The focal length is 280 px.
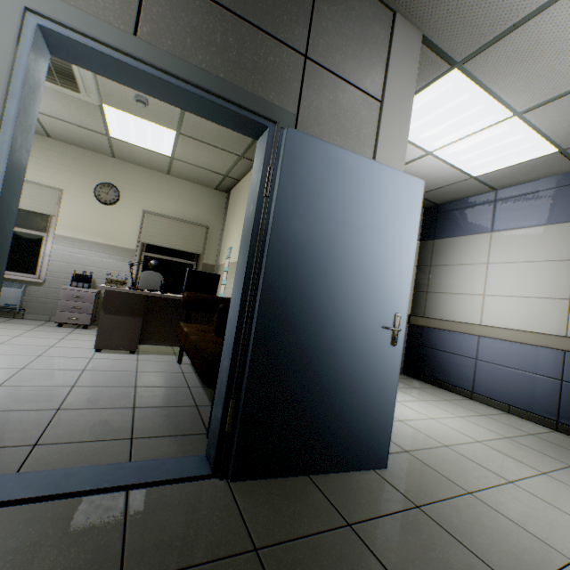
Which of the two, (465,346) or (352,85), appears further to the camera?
(465,346)

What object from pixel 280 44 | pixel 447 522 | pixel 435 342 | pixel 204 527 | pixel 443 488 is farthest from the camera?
pixel 435 342

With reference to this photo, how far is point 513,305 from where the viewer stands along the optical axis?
4055mm

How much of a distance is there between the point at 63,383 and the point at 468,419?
14.1ft

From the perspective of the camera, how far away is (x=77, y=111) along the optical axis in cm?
415

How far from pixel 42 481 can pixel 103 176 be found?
5.72 m

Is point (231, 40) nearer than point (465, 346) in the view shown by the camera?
Yes

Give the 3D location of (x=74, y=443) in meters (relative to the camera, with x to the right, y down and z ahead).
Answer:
(-1.27, 0.96, 1.72)

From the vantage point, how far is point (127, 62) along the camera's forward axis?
4.52ft

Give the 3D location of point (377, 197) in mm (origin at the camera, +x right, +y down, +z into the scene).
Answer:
(612, -582, 1892)

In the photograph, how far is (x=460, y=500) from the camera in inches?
69.4

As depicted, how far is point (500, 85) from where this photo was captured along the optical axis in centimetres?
261

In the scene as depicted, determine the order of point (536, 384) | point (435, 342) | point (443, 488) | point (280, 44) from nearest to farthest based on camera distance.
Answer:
point (280, 44) < point (443, 488) < point (536, 384) < point (435, 342)

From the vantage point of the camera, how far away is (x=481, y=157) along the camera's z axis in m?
3.72

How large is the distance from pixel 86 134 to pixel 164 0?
176 inches

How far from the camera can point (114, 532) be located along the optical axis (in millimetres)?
1176

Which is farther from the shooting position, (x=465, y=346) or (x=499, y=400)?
(x=465, y=346)

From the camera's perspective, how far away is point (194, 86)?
1511 millimetres

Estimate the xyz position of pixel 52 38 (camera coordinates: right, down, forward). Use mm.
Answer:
(-1061, -1121, 1298)

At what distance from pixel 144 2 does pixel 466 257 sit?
5105mm

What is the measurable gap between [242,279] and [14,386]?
89.4 inches

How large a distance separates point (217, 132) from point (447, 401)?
5.04 m

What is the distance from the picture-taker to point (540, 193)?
3990 millimetres
